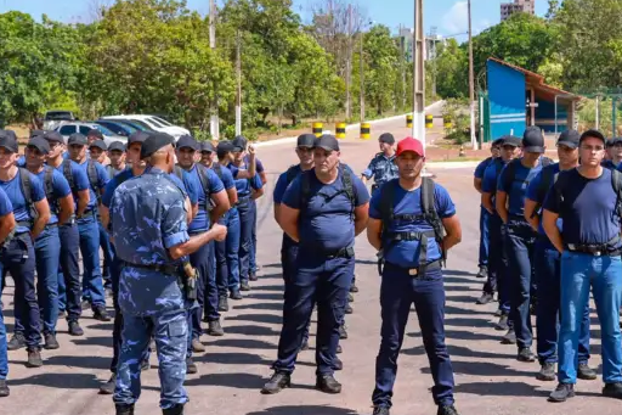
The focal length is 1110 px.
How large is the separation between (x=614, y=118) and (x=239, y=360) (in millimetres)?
30277

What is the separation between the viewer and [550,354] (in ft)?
29.0

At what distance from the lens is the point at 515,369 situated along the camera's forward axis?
9.12 meters

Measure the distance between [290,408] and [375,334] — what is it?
10.1 ft

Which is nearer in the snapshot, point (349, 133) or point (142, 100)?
point (142, 100)

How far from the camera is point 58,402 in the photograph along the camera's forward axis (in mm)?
8271

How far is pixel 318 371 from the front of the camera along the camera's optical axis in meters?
8.46

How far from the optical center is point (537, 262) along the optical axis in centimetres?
901

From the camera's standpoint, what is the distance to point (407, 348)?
10037mm

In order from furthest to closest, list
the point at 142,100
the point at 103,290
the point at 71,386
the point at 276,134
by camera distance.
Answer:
1. the point at 276,134
2. the point at 142,100
3. the point at 103,290
4. the point at 71,386

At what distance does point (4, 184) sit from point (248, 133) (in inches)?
2175

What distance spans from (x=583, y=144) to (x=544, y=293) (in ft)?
4.92

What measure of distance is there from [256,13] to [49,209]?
62.5 metres

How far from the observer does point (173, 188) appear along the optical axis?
23.2ft

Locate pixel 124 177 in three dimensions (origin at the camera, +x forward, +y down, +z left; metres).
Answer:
(10.47, -0.29, 1.71)

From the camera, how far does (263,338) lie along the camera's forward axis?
10645 mm

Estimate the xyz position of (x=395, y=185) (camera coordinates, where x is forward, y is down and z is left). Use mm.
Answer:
(7499, -149, -575)

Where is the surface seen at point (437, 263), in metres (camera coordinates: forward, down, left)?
(7.40, 0.37, -0.85)

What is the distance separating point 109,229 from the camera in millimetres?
7955

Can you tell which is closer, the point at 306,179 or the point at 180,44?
the point at 306,179

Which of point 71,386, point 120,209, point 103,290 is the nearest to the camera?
point 120,209

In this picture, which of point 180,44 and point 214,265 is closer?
point 214,265

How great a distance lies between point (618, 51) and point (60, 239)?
41.4 m
